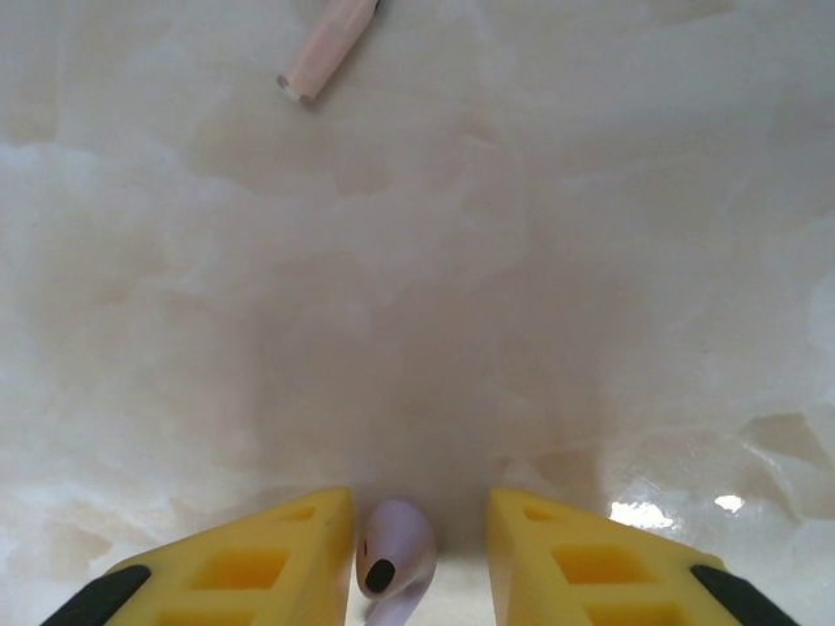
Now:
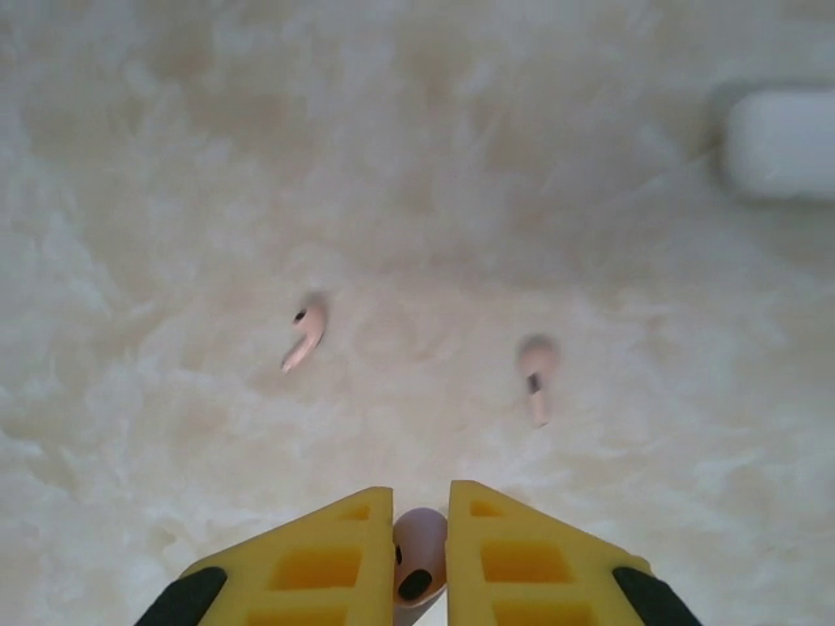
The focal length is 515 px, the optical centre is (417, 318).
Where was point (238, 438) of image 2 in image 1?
[201, 306]
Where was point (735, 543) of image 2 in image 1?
out of view
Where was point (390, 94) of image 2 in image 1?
out of view
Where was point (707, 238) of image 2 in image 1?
out of view
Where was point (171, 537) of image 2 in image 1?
[100, 542]
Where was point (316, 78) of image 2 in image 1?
out of view
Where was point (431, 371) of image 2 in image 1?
[734, 46]
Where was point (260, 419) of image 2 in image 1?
[248, 249]
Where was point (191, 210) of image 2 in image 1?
out of view
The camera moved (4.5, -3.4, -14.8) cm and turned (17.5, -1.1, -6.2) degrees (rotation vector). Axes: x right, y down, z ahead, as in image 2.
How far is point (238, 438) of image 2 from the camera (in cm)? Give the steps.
Match in image 1: (201, 306)
Lens distortion: small
Without the rotation = (201, 306) rotated by (-17.5, 1.1, 6.2) degrees = (200, 442)
Shift in x = 200 - 238 = -38 px
Pixels from centre = 200 - 417 = -217 px
Depth = (focal length * move right - pixels from centre * move ahead) / shift = (515 * 4.5 - (-217) * (-14.8)) / (-38) = (2317.5 - 3211.6) / (-38) = -894.1 / (-38) = 23.5 cm
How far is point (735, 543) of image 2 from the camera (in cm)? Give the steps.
Match in image 1: out of view, so can't triangulate
Depth by eye ≈ 20.7 cm
